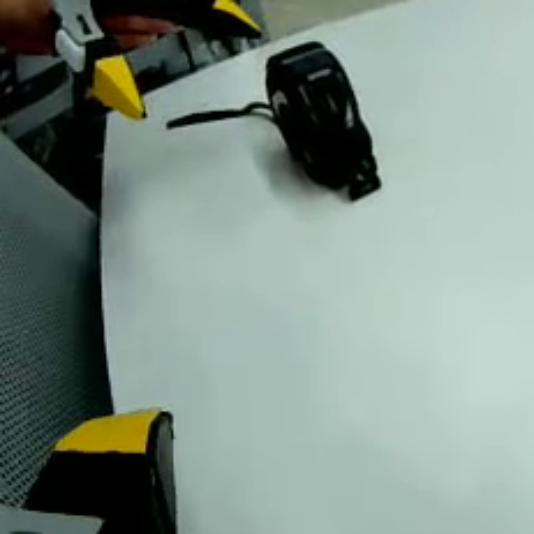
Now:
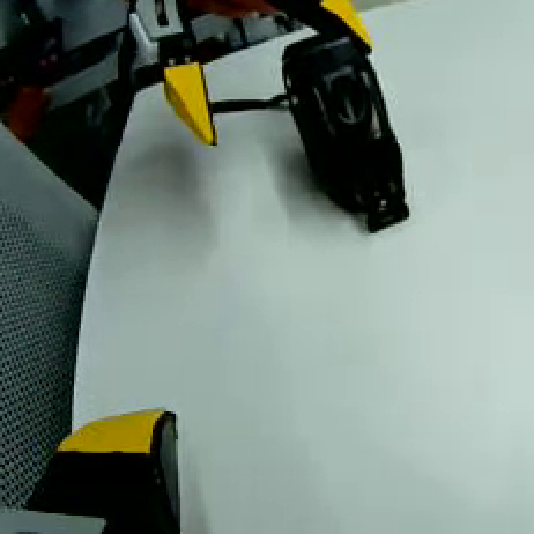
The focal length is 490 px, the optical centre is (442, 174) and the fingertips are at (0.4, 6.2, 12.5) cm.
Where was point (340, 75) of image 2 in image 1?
[321, 75]
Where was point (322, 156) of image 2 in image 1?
[303, 145]
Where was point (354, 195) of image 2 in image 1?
[335, 172]
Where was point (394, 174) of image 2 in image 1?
[366, 155]
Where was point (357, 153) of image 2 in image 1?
[335, 140]
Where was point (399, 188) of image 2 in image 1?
[372, 165]
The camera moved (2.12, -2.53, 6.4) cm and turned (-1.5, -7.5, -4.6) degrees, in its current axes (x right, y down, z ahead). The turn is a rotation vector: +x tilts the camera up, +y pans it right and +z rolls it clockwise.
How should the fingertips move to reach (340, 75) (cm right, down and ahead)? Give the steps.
In image 1: (321, 75)
Lens distortion: small
Without the rotation = (321, 75) rotated by (1.5, 7.5, 4.6) degrees = (395, 57)
Parallax in x = 395 − 340 = 55 px
Pixels from centre = 395 − 442 = -47 px
Depth = (focal length × move right − pixels from centre × move ahead) / parallax = (490 × 2.12 − (-47) × 6.4) / 55 = (1038.8 − (-300.8)) / 55 = 1339.6 / 55 = 24.4 cm
Right of the camera ≈ -5.2 cm
Down from the camera ≈ -5.1 cm
Offset = (right, down, depth) − fingertips = (-5.2, -5.1, 24.4) − (0.4, 6.2, 12.5) = (-5.6, -11.3, 11.9) cm
Would the fingertips close on that exact spot? no
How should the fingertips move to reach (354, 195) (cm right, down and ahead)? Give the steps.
In image 1: (335, 172)
Lens distortion: small
Without the rotation = (335, 172) rotated by (1.5, 7.5, 4.6) degrees = (402, 153)
Parallax in x = 402 − 354 = 48 px
Pixels from centre = 402 − 442 = -40 px
Depth = (focal length × move right − pixels from centre × move ahead) / parallax = (490 × 2.12 − (-40) × 6.4) / 48 = (1038.8 − (-256)) / 48 = 1294.8 / 48 = 27.0 cm
Right of the camera = (x − centre x) × depth / focal length = (354 − 442) × 27.0 / 490 = -4.8 cm
Down from the camera = (y − centre y) × depth / focal length = (195 − 174) × 27.0 / 490 = 1.2 cm
Offset = (right, down, depth) − fingertips = (-4.8, 1.2, 27.0) − (0.4, 6.2, 12.5) = (-5.2, -5.0, 14.5) cm
Would the fingertips close on that exact spot? no
